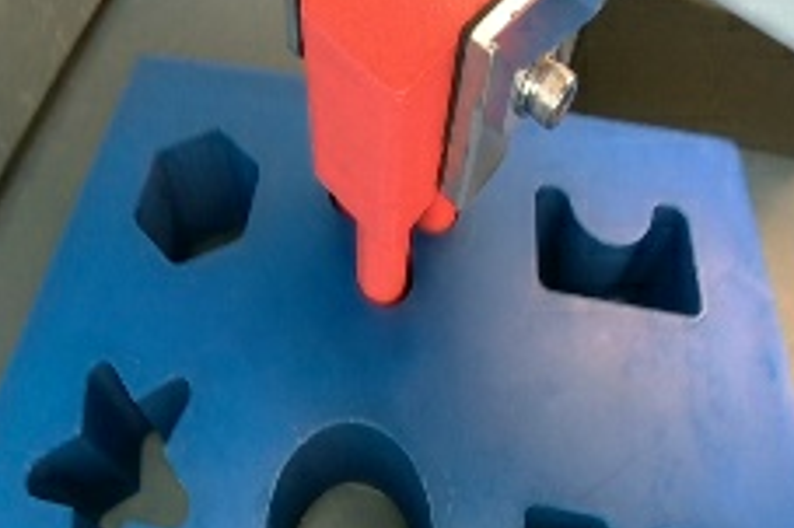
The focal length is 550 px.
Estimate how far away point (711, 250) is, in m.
0.176
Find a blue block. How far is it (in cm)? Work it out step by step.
Location: (596, 393)
Edges: (15, 354), (781, 354)
Apparent size = 781 − 15 = 766 px
Real size ≈ 22.8 cm
Distance = focal length × real size ÷ apparent size = 550 × 22.8 ÷ 766 = 16.4 cm
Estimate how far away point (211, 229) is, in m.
0.231
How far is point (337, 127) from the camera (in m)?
0.134
